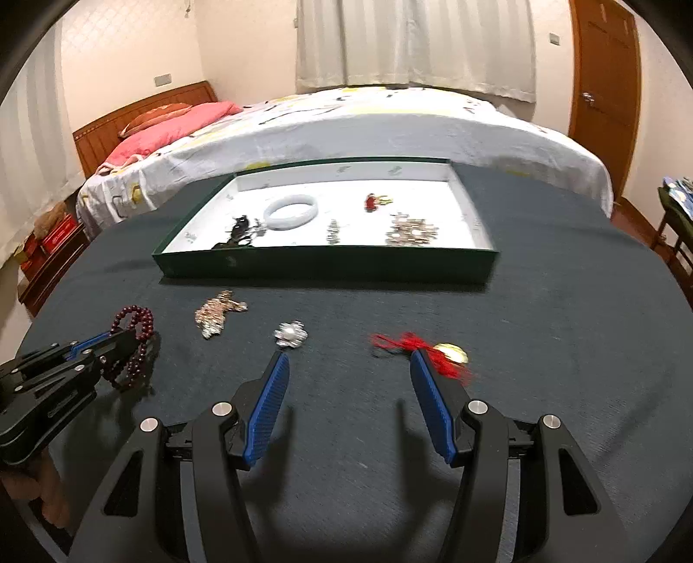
Input: Of the gold disc seen at (452, 353) and the spot at pixel (335, 464), which one is farther from the camera?
Output: The gold disc seen at (452, 353)
Input: How far does the camera sit from the pearl flower brooch seen at (291, 334)?
Output: 17.6 centimeters
Input: how far apart the pearl flower brooch seen at (291, 334) and the gold disc seen at (452, 353)
Output: 10.6 centimeters
Input: Give the depth of the spot at pixel (419, 233) relative to the camera.
Output: 23.6 centimeters
Input: At what distance from the camera does the spot at pixel (245, 130) appear?
Output: 56.5 centimeters
